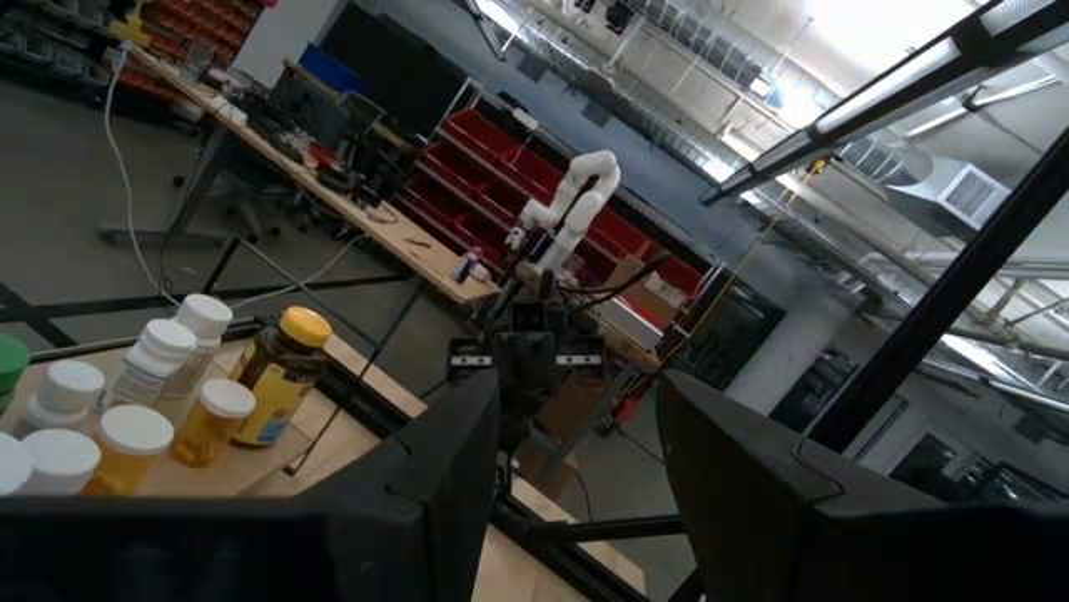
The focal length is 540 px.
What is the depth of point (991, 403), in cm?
444.2
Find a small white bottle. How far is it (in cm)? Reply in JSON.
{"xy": [161, 350], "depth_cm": 45.4}
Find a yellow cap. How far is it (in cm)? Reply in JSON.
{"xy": [303, 325], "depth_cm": 52.0}
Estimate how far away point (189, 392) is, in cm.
53.1
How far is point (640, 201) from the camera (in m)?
4.736
